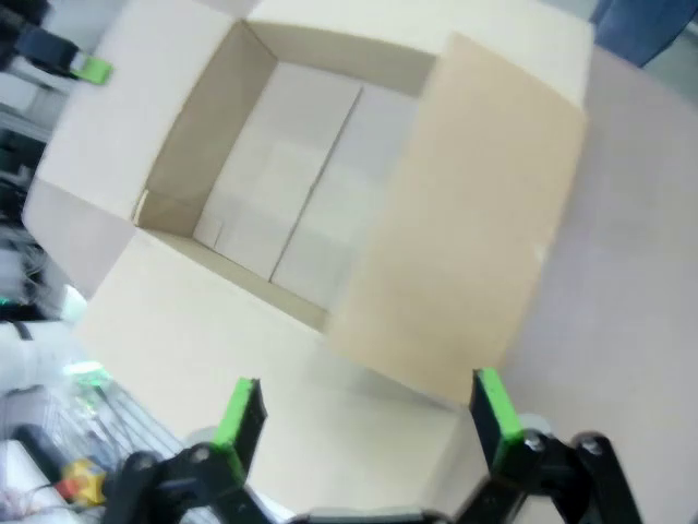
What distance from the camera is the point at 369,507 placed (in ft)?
0.796

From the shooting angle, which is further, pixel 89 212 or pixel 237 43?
pixel 89 212

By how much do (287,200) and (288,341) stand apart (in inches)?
7.02

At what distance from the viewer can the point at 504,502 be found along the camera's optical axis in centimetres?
7.1

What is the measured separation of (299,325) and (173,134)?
9.09 inches

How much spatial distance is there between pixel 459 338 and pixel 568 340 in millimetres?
170

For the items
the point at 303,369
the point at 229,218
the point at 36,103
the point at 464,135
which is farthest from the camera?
the point at 36,103

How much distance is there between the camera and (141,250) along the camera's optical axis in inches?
13.51

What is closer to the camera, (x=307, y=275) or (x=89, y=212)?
(x=307, y=275)

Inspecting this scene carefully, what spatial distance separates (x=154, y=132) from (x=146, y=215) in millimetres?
85

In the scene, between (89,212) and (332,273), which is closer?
(332,273)

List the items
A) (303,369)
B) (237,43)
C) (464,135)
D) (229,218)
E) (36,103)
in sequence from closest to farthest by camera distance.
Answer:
1. (464,135)
2. (303,369)
3. (237,43)
4. (229,218)
5. (36,103)

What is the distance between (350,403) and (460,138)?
0.651 feet

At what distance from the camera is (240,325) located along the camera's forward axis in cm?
30.4

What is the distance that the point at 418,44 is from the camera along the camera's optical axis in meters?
0.287

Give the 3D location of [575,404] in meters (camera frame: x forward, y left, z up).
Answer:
(0.333, -0.225, -0.133)

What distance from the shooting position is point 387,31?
29.6 centimetres

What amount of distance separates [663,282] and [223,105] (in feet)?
1.666

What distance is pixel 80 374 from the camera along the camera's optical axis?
0.562 meters

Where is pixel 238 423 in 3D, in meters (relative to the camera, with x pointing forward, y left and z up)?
(0.109, 0.034, -0.046)

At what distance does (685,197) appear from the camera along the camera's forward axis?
30.8 centimetres

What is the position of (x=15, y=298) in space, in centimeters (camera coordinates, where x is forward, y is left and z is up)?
(159.8, 183.4, -14.9)

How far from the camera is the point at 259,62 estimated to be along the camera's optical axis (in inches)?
15.96
